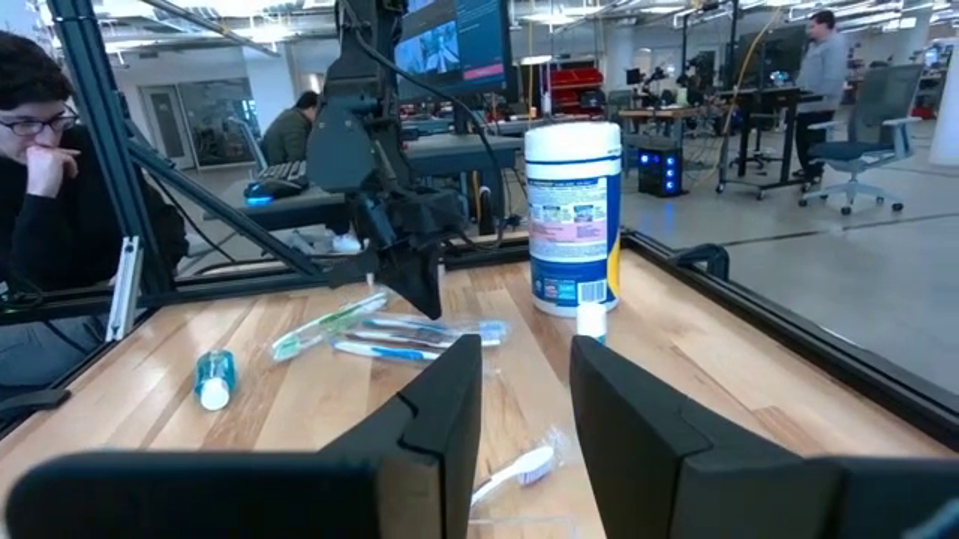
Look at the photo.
What's the left-right and up-down distance between where the gripper is pointing and the white cap @ [215, 390], in mm? left: 256, then down: 206
In the wrist camera's image, what's the vertical gap between the toothbrush @ [531, 466] and the gripper's pointing direction, in mm? down: 186
Would the white cap @ [215, 390] remain out ahead of the end effector after it moves 600 mm forward? No.
